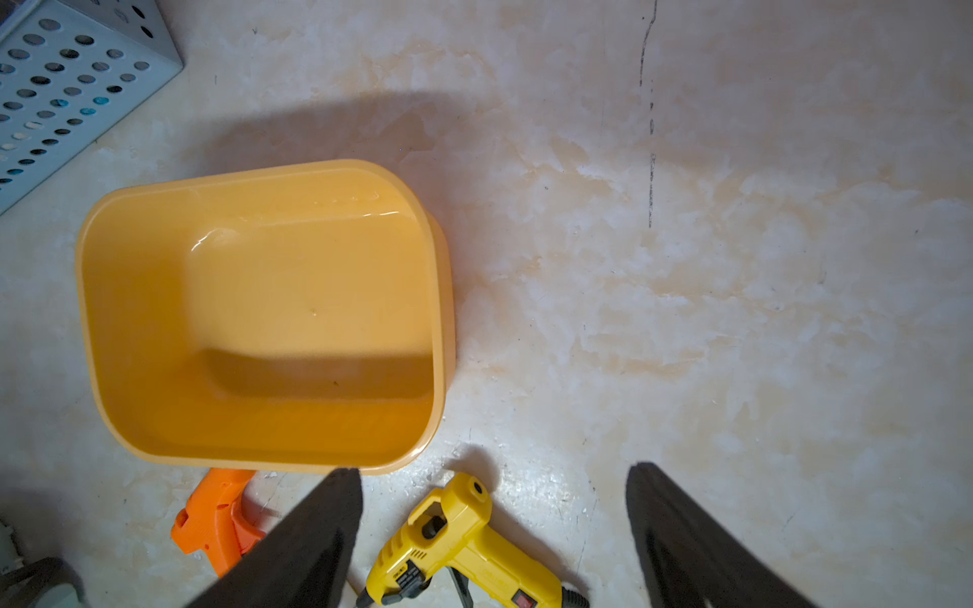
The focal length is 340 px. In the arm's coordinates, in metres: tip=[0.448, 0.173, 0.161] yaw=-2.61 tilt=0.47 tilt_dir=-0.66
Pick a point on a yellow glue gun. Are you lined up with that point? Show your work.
Yellow glue gun: pixel (454, 541)
Going straight down, the gripper lands at: (528, 371)
Gap right in the image ≈ -0.048 m
Gap up in the image ≈ -0.107 m
Image right, in the arm's axes = (cos(yaw), sin(yaw)) = (cos(-2.61), sin(-2.61)) = (-0.862, -0.507)
Image up, in the arm's axes = (-sin(yaw), cos(yaw)) = (0.507, -0.862)
Move = gap right * image right + gap up * image up = -0.048 * (-0.862, -0.507) + (-0.107) * (0.507, -0.862) = (-0.013, 0.117) m
Target = tip + move = (0.448, 0.173) + (-0.013, 0.117) = (0.435, 0.290) m
Length of the move = sqrt((-0.013)^2 + 0.117^2) = 0.118 m
Lined up (within 0.02 m)? 0.118 >= 0.02, so no
